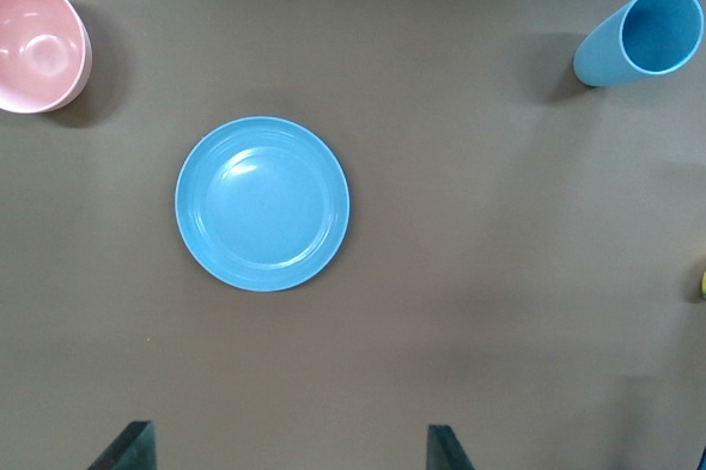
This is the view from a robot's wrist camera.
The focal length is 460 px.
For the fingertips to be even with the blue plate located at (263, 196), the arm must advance 40 cm.
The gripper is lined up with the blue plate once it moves 6 cm to the left and 10 cm up.
